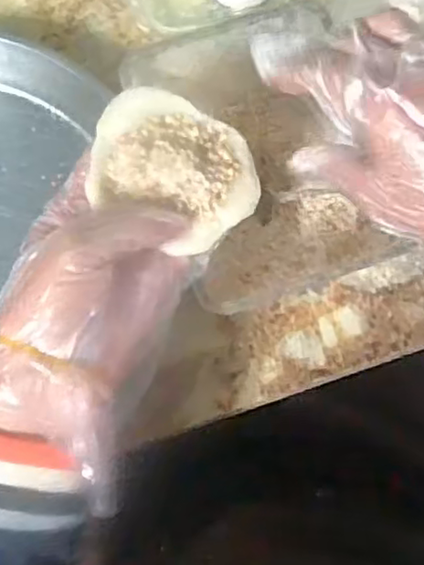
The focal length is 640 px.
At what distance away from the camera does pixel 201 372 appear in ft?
1.491

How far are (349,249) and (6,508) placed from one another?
25.3cm

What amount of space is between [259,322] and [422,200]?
0.201m

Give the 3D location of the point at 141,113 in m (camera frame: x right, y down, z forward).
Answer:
(-0.036, -0.086, 0.317)

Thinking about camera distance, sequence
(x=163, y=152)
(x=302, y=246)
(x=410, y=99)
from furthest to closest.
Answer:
(x=302, y=246) → (x=163, y=152) → (x=410, y=99)

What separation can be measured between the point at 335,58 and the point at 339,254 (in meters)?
0.153

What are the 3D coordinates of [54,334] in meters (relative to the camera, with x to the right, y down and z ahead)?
(-0.066, 0.021, 0.272)

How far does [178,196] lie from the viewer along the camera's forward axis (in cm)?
30.7

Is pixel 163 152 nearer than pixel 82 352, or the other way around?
pixel 82 352

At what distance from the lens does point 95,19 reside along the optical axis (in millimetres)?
497

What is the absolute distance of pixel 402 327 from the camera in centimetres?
46.5

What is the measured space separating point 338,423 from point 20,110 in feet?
1.089

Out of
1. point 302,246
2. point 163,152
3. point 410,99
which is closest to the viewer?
point 410,99

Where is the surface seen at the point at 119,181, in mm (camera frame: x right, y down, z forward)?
(-46, -51, 314)

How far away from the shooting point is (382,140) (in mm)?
279

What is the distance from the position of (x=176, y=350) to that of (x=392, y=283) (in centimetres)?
16.1

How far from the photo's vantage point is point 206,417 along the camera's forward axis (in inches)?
17.65

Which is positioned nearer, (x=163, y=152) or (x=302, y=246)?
(x=163, y=152)

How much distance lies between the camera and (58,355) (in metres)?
0.275

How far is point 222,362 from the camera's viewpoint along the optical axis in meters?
0.455

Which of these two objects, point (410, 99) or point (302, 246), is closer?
point (410, 99)

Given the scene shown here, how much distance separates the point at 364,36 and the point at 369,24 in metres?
0.012

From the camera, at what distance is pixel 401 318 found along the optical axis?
466mm
